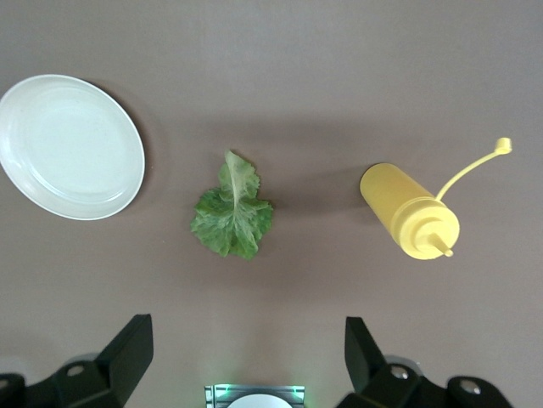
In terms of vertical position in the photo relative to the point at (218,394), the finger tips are further up.
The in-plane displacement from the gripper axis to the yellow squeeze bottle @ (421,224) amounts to 158mm to the right and 22mm up.
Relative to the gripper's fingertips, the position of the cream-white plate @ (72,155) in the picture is higher.
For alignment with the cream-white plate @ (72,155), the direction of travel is left.
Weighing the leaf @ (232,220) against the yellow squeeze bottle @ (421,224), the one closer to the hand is the yellow squeeze bottle.
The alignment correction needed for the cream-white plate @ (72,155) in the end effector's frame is 273mm to the left and 96mm up.
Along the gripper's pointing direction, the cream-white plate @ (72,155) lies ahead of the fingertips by 315mm.
